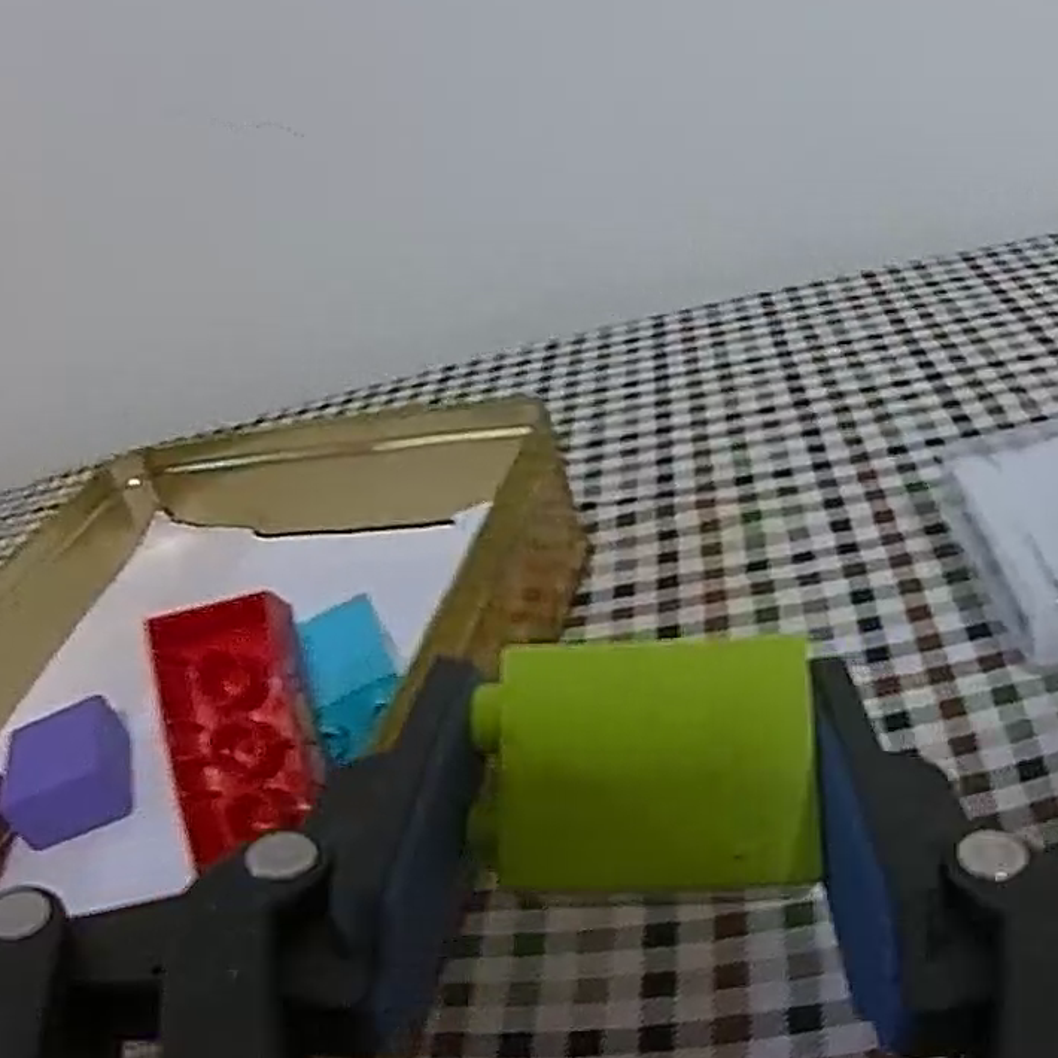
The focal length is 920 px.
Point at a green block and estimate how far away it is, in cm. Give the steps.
Position in the image: (648, 769)
Endpoints: (495, 772), (812, 761)
Apparent size = √((812 − 495)² + (772 − 761)²) = 317 px
Actual size ≈ 3.6 cm
Depth = focal length × actual size ÷ apparent size = 920 × 3.6 ÷ 317 = 10.4 cm
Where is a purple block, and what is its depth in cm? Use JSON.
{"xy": [69, 762], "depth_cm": 19.7}
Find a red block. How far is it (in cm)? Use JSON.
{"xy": [234, 708], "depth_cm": 16.0}
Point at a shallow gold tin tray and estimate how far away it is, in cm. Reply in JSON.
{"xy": [409, 465], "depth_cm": 29.3}
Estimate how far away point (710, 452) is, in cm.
33.0
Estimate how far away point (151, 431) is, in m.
0.48
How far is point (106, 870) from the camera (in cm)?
19.0
